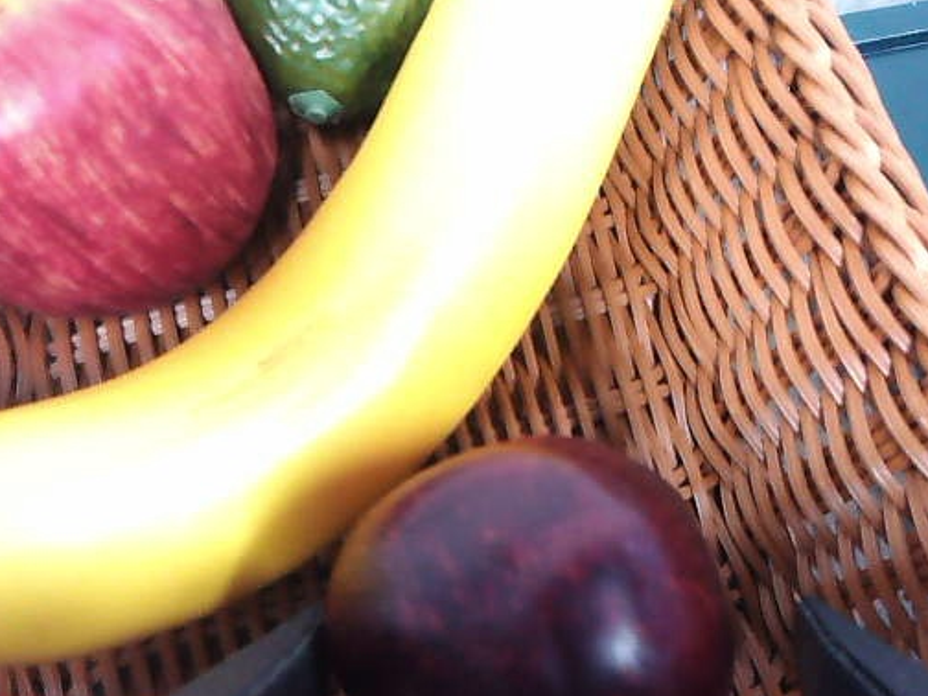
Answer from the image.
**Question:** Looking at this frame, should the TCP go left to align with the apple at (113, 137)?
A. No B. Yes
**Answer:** B.

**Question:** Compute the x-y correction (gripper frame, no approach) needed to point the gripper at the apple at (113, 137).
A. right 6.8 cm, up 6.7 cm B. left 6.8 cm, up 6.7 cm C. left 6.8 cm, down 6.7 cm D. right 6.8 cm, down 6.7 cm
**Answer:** B.

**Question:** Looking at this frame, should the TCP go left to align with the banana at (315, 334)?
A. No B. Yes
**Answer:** B.

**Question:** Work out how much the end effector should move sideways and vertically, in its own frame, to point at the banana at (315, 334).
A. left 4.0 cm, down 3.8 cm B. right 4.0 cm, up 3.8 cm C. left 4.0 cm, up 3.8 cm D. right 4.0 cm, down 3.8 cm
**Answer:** C.

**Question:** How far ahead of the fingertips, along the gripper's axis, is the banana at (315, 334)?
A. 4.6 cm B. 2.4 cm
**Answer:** B.

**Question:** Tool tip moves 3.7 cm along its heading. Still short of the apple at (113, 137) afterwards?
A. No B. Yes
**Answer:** A.

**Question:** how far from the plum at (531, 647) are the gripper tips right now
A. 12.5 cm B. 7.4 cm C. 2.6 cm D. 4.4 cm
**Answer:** C.

